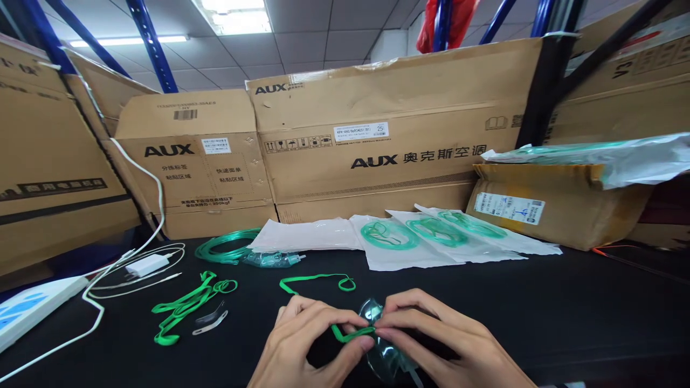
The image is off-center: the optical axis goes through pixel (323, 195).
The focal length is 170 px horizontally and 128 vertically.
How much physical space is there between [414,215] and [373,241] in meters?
0.216

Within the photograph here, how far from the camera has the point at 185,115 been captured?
44.6cm

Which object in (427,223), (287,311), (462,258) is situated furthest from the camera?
(427,223)

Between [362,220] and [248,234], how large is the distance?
0.339 meters

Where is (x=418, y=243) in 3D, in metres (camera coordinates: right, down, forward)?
(0.219, 0.147, 0.390)

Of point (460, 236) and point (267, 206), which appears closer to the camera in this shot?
point (460, 236)

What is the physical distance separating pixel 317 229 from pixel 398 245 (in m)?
0.203

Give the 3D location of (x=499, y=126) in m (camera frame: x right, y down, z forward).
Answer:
(0.474, -0.243, 0.456)

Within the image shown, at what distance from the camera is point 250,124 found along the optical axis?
17.50 inches

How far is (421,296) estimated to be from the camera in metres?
0.174

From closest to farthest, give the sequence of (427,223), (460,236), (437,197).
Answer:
(460,236) < (427,223) < (437,197)

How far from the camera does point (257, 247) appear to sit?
374 mm

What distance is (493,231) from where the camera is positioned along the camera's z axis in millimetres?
408

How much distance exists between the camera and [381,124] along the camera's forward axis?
0.445 meters

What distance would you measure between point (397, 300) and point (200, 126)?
0.611 meters

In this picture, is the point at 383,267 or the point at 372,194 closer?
the point at 383,267

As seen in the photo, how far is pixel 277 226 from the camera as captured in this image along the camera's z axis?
506 millimetres

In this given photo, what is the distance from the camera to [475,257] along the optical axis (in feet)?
1.026

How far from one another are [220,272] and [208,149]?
393 millimetres

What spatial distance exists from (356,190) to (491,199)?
35.3 cm

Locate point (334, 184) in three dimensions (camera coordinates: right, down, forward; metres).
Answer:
(0.033, -0.038, 0.485)

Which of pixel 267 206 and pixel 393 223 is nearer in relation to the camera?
pixel 393 223

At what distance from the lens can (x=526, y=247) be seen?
334 millimetres
